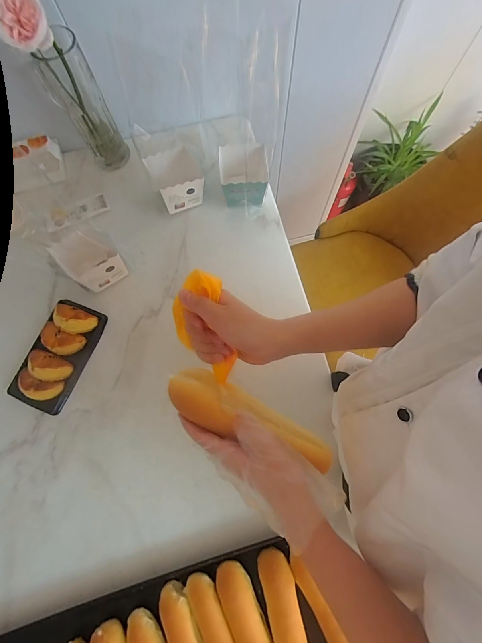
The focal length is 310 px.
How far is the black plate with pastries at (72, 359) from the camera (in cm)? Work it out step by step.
Endpoints: (85, 306), (30, 406)
Real size ≈ 20.8 cm
Size in the image = √((85 − 30)² + (406 − 306)²) = 114 px
Distance from the camera = focal length × real size / size in the image = 310 × 20.8 / 114 = 56.6 cm
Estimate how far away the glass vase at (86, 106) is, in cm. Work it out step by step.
Endpoints: (51, 27), (117, 169)
Real size ≈ 30.5 cm
Size in the image = √((117 − 51)² + (169 − 27)²) = 157 px
Distance from the camera = focal length × real size / size in the image = 310 × 30.5 / 157 = 60.2 cm
